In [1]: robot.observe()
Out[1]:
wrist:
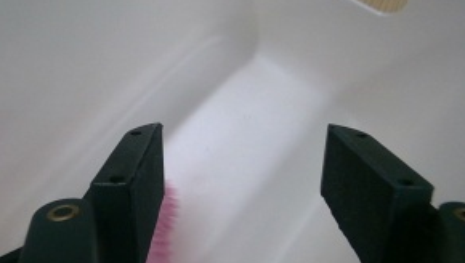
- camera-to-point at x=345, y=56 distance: 239 millimetres.
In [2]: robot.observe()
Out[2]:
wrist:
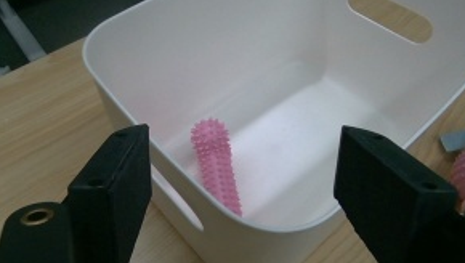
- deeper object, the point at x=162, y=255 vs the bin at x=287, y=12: The bin at x=287, y=12.
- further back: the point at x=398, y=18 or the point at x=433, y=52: The point at x=398, y=18.
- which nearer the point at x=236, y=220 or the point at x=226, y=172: The point at x=236, y=220.
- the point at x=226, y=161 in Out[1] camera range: 251 millimetres.
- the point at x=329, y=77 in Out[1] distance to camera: 263 millimetres.
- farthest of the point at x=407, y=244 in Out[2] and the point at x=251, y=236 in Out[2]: The point at x=251, y=236 in Out[2].
